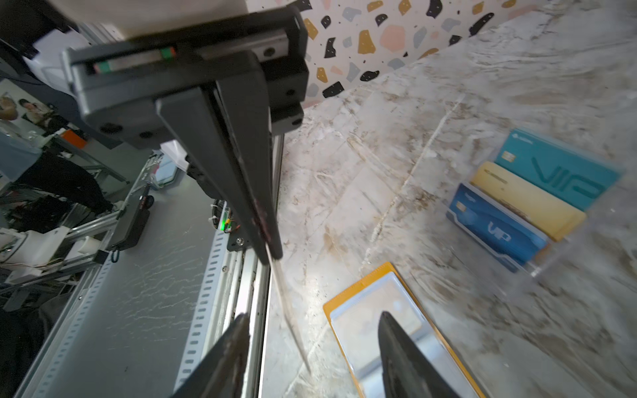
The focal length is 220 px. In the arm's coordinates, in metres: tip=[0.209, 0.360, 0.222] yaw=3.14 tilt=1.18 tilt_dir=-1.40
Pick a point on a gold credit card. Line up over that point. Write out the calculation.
Gold credit card: pixel (545, 210)
Where the gripper would land: (383, 363)
Gap right in the picture ~ 0.178 m
Gap up in the picture ~ 0.099 m
Picture right, in the arm's axes = (cos(yaw), sin(yaw)) = (cos(3.14), sin(3.14)) = (-1.000, 0.002)
Picture up, in the arm's axes = (-sin(yaw), cos(yaw)) = (-0.002, -1.000)
Move = gap right * picture right + gap up * picture up = 0.178 * (-1.000, 0.002) + 0.099 * (-0.002, -1.000) = (-0.178, -0.099) m
Goal = tip + move = (0.209, 0.360) + (-0.178, -0.099) = (0.031, 0.261) m
Distance to move = sqrt((-0.178)**2 + (-0.099)**2) = 0.204 m
Already lined up (within 0.02 m)? 0.204 >= 0.02, so no
